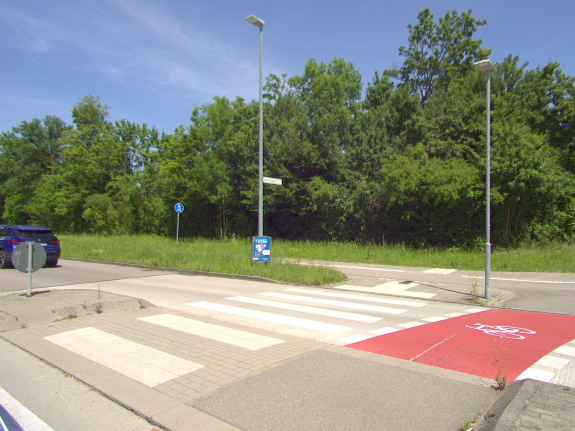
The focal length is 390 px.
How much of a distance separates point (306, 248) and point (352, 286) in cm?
916

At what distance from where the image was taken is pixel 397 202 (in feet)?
65.4

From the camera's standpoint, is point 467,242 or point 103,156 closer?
point 467,242

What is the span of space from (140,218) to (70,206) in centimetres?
1098

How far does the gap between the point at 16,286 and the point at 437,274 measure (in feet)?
39.8

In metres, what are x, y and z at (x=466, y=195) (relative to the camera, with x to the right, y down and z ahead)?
(8.15, -0.86, 17.33)

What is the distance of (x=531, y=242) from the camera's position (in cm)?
1785

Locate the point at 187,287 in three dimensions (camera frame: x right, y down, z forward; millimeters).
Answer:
(-2693, 1883, 10638)

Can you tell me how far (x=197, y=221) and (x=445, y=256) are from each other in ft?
71.8

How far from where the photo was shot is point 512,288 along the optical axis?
9676mm

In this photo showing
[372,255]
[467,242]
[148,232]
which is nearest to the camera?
[372,255]

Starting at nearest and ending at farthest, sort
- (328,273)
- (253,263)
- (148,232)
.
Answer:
(328,273)
(253,263)
(148,232)

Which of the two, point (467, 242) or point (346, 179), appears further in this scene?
point (346, 179)

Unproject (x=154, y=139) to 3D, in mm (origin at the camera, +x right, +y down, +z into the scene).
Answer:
(-15495, -8682, 46342)

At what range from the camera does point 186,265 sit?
15122mm

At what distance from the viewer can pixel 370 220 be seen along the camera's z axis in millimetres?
21425

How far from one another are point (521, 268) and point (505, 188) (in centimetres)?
542

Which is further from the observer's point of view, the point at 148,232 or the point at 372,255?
the point at 148,232

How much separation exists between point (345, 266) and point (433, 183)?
236 inches

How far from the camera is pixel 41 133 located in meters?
58.2

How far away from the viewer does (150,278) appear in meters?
13.1

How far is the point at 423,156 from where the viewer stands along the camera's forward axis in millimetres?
21909

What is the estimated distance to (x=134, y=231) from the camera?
3780 centimetres
